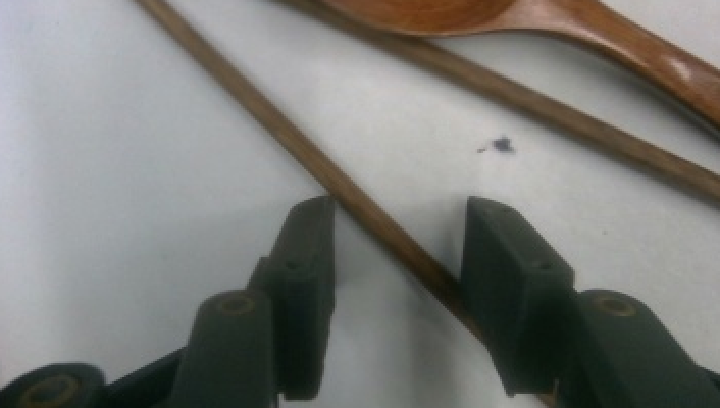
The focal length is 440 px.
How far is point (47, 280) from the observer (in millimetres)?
110

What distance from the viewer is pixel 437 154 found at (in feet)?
0.35

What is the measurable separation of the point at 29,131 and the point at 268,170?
2.27 inches

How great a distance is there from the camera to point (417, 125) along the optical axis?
0.350 feet

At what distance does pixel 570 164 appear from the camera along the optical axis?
0.355ft

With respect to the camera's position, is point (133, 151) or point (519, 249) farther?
point (133, 151)

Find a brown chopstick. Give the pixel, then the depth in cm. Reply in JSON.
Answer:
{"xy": [274, 121], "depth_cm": 10.5}

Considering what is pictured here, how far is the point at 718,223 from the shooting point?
111mm

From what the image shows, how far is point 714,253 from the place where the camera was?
4.40 inches

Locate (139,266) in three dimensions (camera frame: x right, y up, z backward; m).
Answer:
(-0.055, -0.016, -0.110)

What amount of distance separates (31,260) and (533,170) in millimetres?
126

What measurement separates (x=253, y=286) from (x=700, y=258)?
0.366 feet

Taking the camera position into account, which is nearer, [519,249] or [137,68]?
[519,249]

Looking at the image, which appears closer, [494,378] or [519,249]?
[519,249]

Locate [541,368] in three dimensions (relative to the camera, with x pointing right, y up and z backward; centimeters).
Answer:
(2.9, -2.6, -7.1)

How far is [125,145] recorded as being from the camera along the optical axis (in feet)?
0.35

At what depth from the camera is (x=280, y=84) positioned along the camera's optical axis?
0.10 metres
